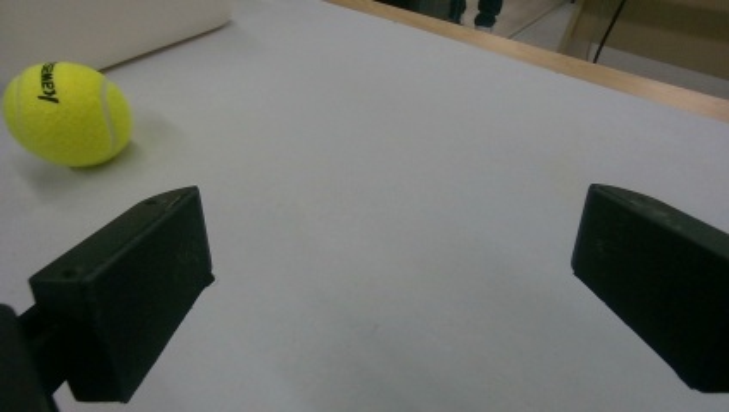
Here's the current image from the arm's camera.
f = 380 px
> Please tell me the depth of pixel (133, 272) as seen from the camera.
The camera is 6.4 cm from pixel (133, 272).
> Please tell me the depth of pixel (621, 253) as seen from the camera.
The camera is 7.7 cm from pixel (621, 253).
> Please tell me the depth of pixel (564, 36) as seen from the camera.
The camera is 145.4 cm from pixel (564, 36).
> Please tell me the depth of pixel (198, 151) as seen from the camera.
The camera is 27.6 cm from pixel (198, 151).
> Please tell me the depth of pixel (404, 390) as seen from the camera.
The camera is 16.0 cm from pixel (404, 390).
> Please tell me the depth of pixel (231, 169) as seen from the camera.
The camera is 26.2 cm from pixel (231, 169).
